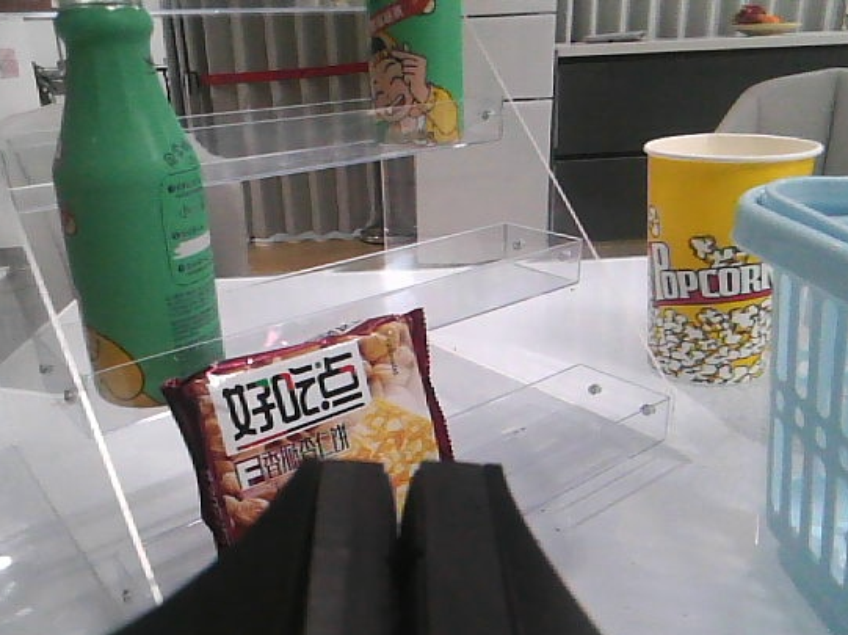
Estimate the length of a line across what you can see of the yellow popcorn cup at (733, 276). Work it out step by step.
Actual size ≈ 19.5 cm
Endpoints: (733, 134), (733, 383)
Size in the image = 383 − 134 = 249 px
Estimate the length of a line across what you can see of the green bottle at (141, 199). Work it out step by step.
Actual size ≈ 6.4 cm
Endpoints: (60, 214), (204, 189)
Size in the image = √((204 − 60)² + (214 − 189)²) = 146 px
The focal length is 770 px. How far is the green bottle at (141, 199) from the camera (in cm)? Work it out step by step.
Depth = focal length × actual size / size in the image = 770 × 6.4 / 146 = 33.8 cm
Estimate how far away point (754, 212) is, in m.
0.338
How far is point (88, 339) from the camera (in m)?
0.370
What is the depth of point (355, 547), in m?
0.093
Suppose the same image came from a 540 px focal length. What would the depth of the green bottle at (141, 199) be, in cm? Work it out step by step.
Depth = focal length × actual size / size in the image = 540 × 6.4 / 146 = 23.7 cm
